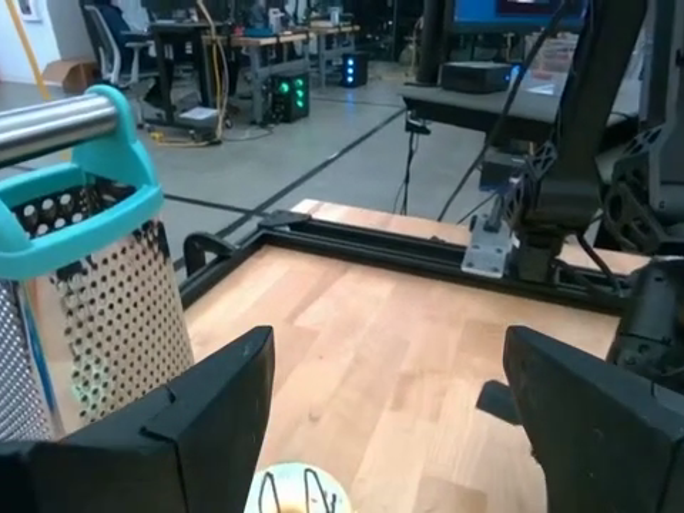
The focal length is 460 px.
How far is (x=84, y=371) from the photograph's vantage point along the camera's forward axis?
26.7 centimetres

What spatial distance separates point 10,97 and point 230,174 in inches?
135.27

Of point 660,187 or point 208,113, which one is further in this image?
point 208,113

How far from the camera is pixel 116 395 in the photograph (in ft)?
0.96

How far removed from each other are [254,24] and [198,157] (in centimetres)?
171.4

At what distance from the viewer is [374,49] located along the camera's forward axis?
5910 mm

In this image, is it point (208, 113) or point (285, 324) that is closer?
point (285, 324)

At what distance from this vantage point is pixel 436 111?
996 millimetres

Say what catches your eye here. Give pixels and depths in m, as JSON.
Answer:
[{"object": "grater", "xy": [43, 271], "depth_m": 0.225}]

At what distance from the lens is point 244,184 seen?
327.1cm

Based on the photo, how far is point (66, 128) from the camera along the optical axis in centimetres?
24.9

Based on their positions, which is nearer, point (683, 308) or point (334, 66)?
point (683, 308)

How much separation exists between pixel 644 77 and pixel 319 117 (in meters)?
4.96

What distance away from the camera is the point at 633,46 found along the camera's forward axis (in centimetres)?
40.4

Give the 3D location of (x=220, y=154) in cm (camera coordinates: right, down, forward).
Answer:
(-102.0, -85.2, 387.8)

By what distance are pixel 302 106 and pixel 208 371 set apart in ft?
16.79

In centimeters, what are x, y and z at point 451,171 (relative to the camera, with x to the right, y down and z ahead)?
(79.1, -61.5, 335.3)

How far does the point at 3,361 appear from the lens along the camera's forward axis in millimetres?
251
